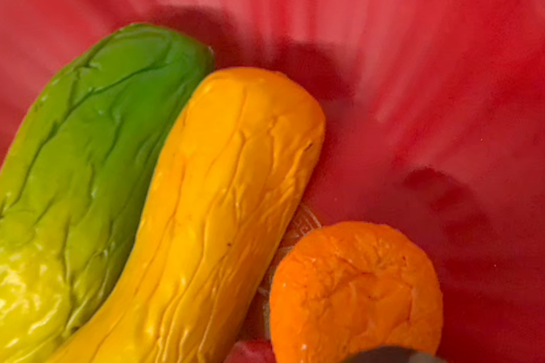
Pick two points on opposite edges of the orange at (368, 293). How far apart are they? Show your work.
Actual span ≈ 4.6 cm
Edge pixels: (269, 329), (434, 270)
Span in pixels = sqrt((434 - 269)^2 + (329 - 270)^2) = 175 px
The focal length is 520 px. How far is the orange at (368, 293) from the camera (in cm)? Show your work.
Depth = focal length * actual span / span in pixels = 520 * 4.6 / 175 = 13.7 cm
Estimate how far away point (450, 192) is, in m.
0.168
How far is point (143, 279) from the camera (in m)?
0.146
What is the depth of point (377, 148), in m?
0.180
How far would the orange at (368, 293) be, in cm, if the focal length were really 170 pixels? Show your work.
Depth = focal length * actual span / span in pixels = 170 * 4.6 / 175 = 4.5 cm
